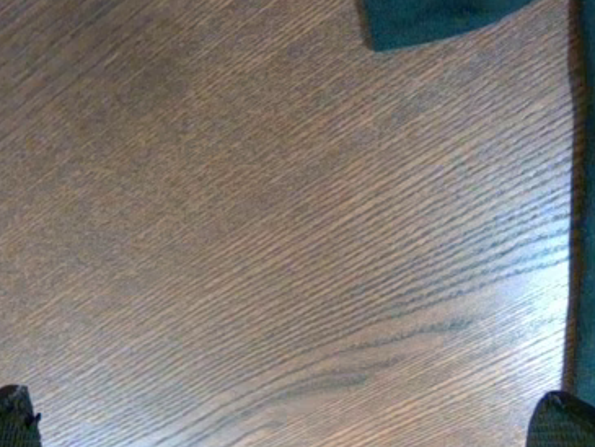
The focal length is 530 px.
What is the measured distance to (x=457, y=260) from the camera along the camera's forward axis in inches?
8.51

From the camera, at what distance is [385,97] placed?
0.200 metres

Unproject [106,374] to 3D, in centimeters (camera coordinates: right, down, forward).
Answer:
(-8.8, 6.9, 24.0)

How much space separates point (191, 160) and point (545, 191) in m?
0.139

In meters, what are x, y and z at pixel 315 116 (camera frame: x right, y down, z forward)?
(0.007, -0.041, 0.204)

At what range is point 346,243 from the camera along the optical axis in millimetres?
217

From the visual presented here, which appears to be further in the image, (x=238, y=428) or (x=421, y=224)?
(x=238, y=428)

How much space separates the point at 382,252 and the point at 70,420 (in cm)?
16.7

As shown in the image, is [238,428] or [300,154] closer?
[300,154]

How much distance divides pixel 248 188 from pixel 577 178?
5.02 inches

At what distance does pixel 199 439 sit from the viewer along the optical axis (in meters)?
0.247

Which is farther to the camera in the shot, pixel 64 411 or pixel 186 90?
pixel 64 411

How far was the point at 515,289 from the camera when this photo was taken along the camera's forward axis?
0.218 m

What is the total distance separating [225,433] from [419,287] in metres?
0.112

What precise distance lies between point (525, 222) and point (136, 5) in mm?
172

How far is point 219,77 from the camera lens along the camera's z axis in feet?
0.662

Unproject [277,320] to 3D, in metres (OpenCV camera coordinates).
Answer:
(-0.008, 0.042, 0.228)

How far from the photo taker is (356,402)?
0.236 meters

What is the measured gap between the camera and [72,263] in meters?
0.226

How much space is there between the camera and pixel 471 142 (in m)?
0.203

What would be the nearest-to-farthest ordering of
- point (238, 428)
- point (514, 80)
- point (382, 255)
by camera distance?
point (514, 80)
point (382, 255)
point (238, 428)

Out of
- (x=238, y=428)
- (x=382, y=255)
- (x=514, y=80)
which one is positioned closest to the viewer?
(x=514, y=80)

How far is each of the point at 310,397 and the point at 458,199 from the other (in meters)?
0.108
